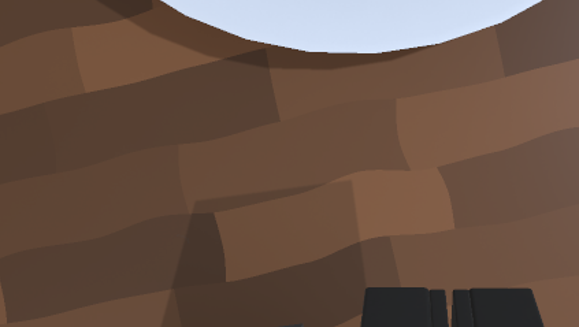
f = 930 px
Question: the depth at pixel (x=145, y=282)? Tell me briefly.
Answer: Somewhere near 302 millimeters.

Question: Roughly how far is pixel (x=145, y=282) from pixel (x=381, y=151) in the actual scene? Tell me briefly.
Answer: Roughly 86 millimeters in a straight line.

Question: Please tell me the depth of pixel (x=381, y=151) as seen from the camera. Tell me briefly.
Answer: Somewhere near 291 millimeters.

